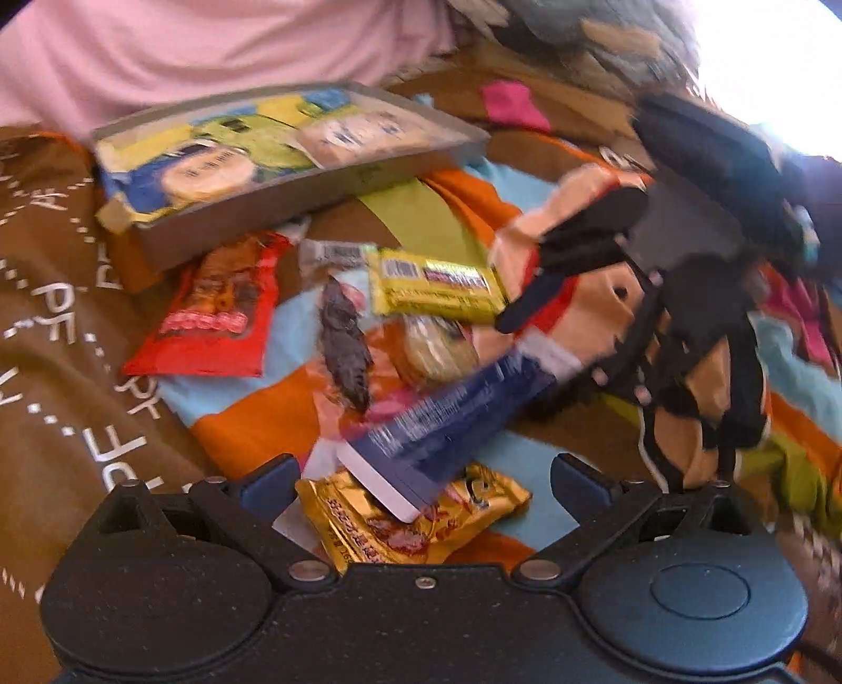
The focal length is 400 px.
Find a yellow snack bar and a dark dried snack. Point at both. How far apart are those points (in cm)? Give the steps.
Yellow snack bar: at (408, 283), depth ≈ 25.8 cm
Dark dried snack: at (349, 359), depth ≈ 21.0 cm
Offset in the image plane ≈ 5.9 cm
Depth offset = 25.8 - 21.0 = 4.8 cm
Total distance = √(offset in the image plane² + depth offset²) = √(5.9² + 4.8²) = 7.6 cm
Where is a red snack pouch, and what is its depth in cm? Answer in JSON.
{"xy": [214, 331], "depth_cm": 17.7}
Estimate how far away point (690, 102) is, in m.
0.128
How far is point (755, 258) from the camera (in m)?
0.144
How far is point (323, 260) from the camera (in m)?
0.243
